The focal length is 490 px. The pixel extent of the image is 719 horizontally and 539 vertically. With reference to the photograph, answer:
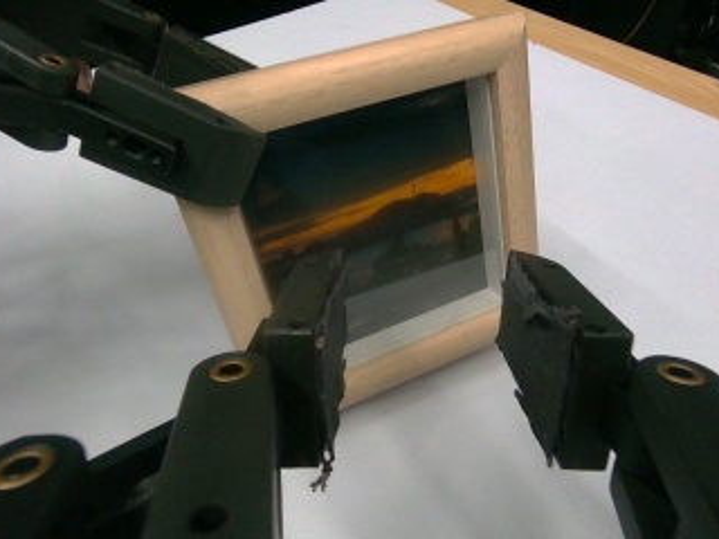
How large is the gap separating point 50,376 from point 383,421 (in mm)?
145

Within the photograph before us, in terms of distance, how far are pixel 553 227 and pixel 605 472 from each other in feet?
0.423

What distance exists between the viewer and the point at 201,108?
0.121m

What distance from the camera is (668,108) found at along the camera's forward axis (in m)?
0.327

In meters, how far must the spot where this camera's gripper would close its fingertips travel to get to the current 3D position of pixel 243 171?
0.056

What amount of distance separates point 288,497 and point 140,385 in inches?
3.24

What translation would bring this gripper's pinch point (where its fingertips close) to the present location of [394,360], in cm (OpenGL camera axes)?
(0.0, -2.7, -7.0)

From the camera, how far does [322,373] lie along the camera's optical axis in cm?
7.4

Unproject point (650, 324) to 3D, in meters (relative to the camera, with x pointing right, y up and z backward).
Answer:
(0.129, -0.024, -0.212)

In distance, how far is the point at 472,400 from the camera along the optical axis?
0.634ft

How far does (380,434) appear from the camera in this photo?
7.35 inches

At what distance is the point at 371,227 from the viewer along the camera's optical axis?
0.558 ft

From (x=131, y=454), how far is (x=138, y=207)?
9.92 inches

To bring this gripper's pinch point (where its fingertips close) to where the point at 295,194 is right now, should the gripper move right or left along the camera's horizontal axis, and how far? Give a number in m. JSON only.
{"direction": "left", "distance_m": 0.033}

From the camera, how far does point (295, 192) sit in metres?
0.155

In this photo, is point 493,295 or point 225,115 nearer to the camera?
point 225,115

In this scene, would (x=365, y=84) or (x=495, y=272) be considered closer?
(x=365, y=84)

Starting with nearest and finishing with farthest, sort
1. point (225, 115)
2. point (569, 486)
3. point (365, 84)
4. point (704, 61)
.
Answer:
1. point (225, 115)
2. point (365, 84)
3. point (569, 486)
4. point (704, 61)

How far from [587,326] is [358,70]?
10.6 cm

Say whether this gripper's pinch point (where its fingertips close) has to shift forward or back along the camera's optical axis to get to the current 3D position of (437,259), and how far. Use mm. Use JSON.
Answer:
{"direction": "forward", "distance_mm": 71}

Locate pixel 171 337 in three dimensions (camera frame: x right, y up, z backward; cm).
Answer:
(-8.5, -3.1, -22.4)

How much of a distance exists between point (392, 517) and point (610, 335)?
12.7 centimetres

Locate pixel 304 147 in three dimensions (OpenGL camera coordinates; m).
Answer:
(-0.017, 0.038, -0.151)

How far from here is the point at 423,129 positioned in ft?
0.532

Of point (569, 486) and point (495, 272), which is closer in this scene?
point (569, 486)

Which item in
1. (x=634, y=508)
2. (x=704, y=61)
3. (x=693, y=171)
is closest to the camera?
(x=634, y=508)

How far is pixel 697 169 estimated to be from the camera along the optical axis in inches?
11.07
